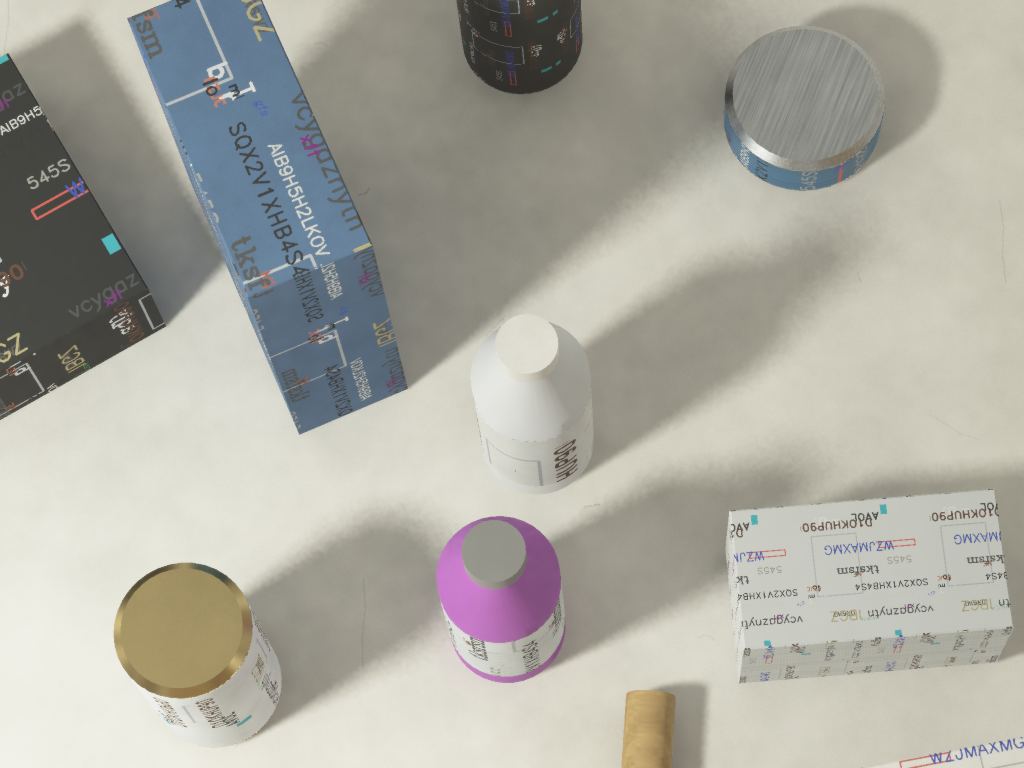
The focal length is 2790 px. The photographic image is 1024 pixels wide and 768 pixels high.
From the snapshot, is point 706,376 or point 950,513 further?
point 706,376

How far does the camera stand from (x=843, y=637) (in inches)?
53.03

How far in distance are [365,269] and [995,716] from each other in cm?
39.6

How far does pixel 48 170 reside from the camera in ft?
4.801

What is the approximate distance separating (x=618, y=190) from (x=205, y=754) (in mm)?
374

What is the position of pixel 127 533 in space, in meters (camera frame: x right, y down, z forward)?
(-0.201, 0.078, 1.457)

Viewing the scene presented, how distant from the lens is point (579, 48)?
152.3 centimetres

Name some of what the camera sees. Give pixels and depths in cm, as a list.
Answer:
- bottle [502, 598]: 131.1 cm

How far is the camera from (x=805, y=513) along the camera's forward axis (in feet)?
4.488

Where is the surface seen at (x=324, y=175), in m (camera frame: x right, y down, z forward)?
(-0.087, -0.097, 1.294)

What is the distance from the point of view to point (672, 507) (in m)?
1.449

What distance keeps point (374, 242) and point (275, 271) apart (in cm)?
22.9

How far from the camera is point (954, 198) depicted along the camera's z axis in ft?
4.915

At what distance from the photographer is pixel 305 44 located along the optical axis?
60.81 inches

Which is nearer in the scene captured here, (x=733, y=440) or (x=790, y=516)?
(x=790, y=516)

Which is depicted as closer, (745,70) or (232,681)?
(232,681)

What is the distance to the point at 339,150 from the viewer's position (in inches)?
59.96

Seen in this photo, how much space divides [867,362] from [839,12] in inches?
8.06
